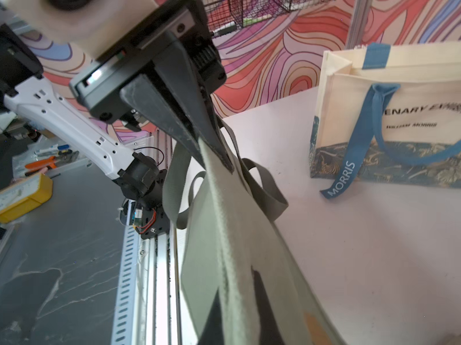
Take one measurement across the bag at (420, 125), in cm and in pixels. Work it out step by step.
Real size ≈ 28.3 cm
Endpoints: (415, 44), (424, 185)
Size in the image = √((424 − 415)² + (185 − 44)²) = 141 px
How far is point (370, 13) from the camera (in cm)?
62.3
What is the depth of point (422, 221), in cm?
40.4
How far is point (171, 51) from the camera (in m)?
0.126
